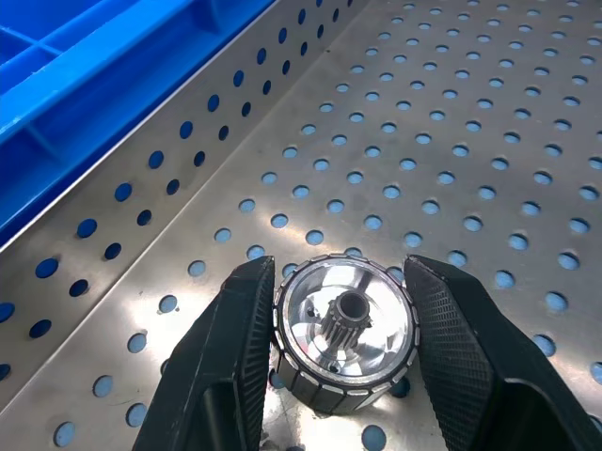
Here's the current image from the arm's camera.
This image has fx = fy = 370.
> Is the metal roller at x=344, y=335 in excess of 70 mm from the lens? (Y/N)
Y
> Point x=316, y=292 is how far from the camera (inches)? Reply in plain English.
The distance from the camera to point x=316, y=292 is 4.0 in.
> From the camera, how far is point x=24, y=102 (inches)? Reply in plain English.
From where the picture was taken, point x=24, y=102 is about 3.8 in away.
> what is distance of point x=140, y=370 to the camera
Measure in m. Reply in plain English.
Looking through the camera, point x=140, y=370 is about 0.119 m away.
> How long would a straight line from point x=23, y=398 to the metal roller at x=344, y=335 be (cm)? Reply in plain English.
The metal roller at x=344, y=335 lies at a distance from point x=23, y=398 of about 10.6 cm.
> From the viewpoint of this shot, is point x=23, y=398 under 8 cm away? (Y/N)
N
